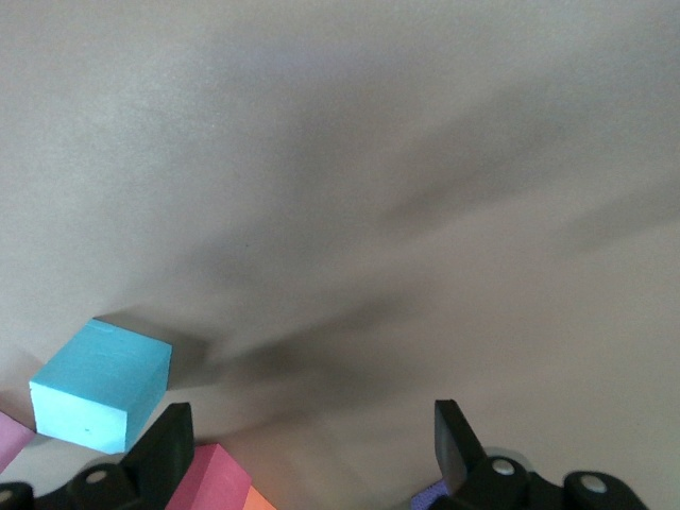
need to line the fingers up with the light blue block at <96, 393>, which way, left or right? Relative to the gripper, the light blue block at <96, 393> is on the left.
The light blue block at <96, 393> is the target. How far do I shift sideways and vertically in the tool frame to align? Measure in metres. The alignment correction needed for the light blue block at <96, 393> in the gripper's frame is 0.142 metres left and 0.036 metres down.
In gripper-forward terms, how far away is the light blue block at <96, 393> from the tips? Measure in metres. Only counting the approach direction, the light blue block at <96, 393> is forward of the fingertip plane by 0.089 metres.
